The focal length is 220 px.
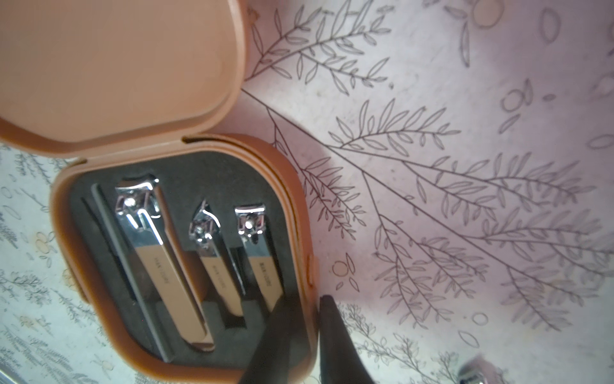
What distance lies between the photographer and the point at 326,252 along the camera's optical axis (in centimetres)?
9.6

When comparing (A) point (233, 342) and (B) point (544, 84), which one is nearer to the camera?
(B) point (544, 84)

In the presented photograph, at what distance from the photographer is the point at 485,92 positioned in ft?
0.228

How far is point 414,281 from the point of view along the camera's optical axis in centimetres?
9.3

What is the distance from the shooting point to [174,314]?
102 mm

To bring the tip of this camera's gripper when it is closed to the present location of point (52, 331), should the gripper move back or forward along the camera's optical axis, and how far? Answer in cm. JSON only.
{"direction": "forward", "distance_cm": 5.4}

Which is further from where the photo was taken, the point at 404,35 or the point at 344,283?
the point at 344,283

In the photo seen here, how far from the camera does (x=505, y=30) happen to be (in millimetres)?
64

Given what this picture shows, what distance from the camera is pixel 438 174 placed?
0.079 metres

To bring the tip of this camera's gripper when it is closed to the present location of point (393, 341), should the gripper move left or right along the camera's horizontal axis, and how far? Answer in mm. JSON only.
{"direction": "right", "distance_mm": 43}

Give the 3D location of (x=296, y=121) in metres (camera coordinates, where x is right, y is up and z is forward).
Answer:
(-0.003, 0.024, 0.082)

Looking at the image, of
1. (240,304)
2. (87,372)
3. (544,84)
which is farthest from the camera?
(87,372)

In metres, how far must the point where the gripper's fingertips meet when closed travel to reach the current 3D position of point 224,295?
0.036

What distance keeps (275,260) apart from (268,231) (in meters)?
0.012

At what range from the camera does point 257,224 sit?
82 mm

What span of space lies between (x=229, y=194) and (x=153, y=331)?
83mm

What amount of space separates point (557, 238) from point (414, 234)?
0.161 feet

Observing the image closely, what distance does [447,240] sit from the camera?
86mm

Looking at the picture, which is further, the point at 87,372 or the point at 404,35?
the point at 87,372

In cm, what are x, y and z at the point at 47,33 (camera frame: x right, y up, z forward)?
(-8.6, 4.9, 7.3)

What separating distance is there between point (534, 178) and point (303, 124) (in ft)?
0.271

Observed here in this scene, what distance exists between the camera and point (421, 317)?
0.320 ft

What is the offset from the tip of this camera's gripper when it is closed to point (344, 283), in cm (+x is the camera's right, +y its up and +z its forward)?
(1.8, 1.1, 0.4)

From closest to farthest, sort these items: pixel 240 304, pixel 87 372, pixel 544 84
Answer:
pixel 544 84, pixel 240 304, pixel 87 372

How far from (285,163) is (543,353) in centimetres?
13.4

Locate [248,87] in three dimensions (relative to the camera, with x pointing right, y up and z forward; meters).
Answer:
(-0.020, 0.035, 0.080)
